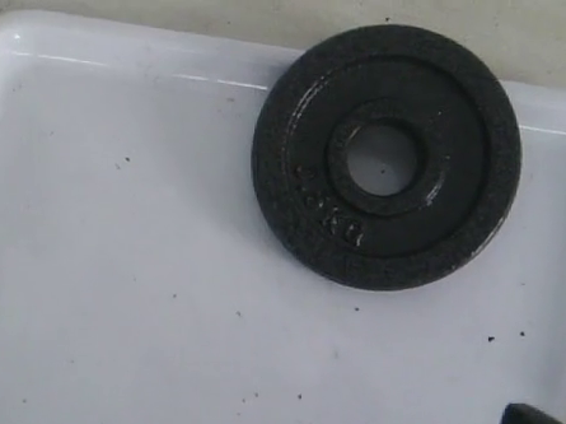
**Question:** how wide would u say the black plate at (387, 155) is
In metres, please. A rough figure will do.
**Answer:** 0.09

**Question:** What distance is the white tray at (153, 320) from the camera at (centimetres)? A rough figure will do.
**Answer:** 23

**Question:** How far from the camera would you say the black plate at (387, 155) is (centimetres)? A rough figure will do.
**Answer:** 22

